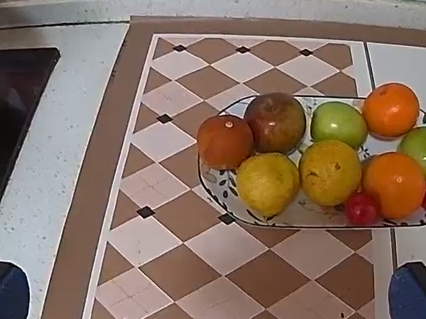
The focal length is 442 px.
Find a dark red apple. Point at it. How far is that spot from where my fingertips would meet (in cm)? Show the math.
Where the fingertips would meet: at (206, 249), depth ≈ 13.1 cm
Dark red apple: at (277, 121), depth ≈ 42.0 cm
Ahead = object depth − fingertip depth = 42.0 − 13.1 = 28.9 cm
Right of the fingertips ≈ 6.8 cm
Down from the fingertips ≈ -4.8 cm
Distance = √(ahead² + right² + down²) = √(28.9² + 6.8² + (-4.8)²) = 30.1 cm
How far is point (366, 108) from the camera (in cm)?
43.7
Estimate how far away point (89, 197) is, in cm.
45.6
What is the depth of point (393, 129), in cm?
42.2
